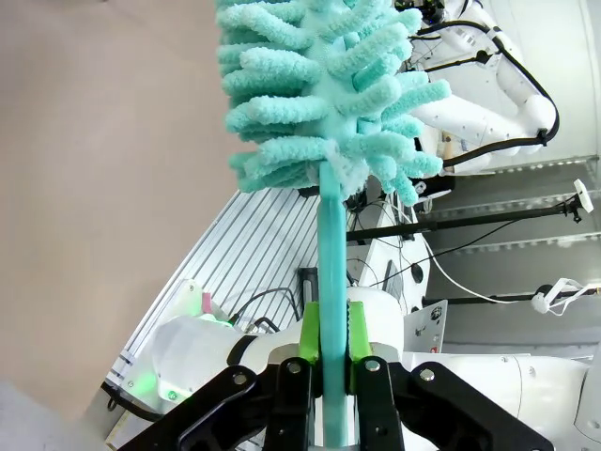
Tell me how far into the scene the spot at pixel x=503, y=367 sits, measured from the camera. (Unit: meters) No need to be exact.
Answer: Approximately 0.31 m.
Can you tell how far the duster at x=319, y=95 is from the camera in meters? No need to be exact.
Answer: Approximately 0.11 m.
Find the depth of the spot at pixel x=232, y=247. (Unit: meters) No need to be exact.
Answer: Approximately 0.71 m.
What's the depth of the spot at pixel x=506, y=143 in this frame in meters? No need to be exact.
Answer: Approximately 0.74 m.
